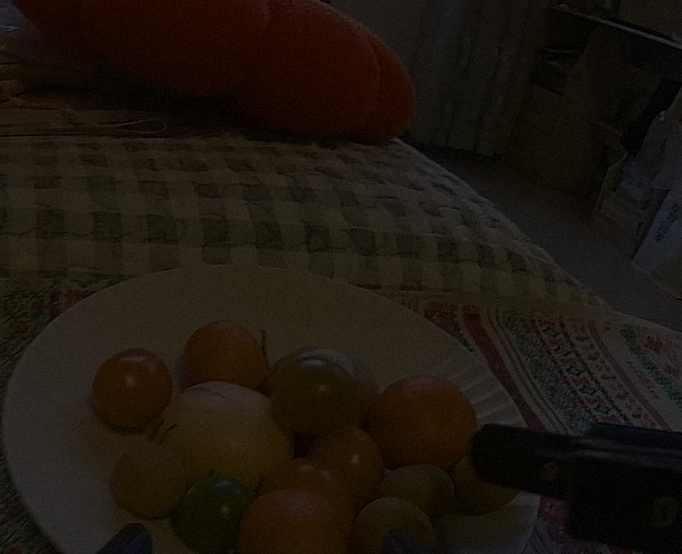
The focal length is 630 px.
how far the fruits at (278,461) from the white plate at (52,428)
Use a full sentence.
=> In the real scene, the fruits at (278,461) and the white plate at (52,428) are separated by 0.087 m, point to point.
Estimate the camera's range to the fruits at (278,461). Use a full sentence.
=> From the viewpoint of this photo, the fruits at (278,461) is 0.223 m away.
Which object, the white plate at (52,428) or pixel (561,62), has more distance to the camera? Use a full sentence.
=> Of the white plate at (52,428) and pixel (561,62), the more remote from the camera is pixel (561,62).
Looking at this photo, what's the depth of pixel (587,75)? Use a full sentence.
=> Relative to the camera, pixel (587,75) sits at a depth of 2.452 m.
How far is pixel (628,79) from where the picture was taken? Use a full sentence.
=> The camera sees pixel (628,79) at a depth of 2.439 m.
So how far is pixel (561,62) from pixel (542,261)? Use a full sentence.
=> The 3D distance between pixel (561,62) and pixel (542,261) comes to 2.427 m.
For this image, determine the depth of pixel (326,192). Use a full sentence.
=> Pixel (326,192) lies at roughly 0.404 m from the camera.
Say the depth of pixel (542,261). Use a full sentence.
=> In camera coordinates, pixel (542,261) has a depth of 0.460 m.
